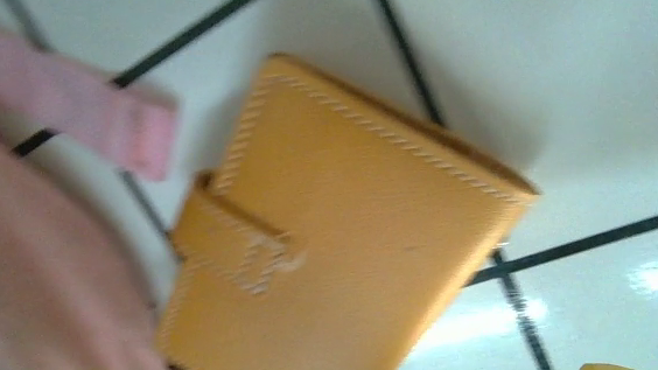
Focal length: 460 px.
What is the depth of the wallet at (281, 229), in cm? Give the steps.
Real size ≈ 7.5 cm
Opposite edges: (198, 180), (435, 319)
Size in pixels = √((435 − 198)² + (319 − 180)²) = 275 px
Depth = focal length × real size / size in pixels = 460 × 7.5 / 275 = 12.5 cm
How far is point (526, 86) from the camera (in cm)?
11.5
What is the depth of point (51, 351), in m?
0.145
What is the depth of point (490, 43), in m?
0.114
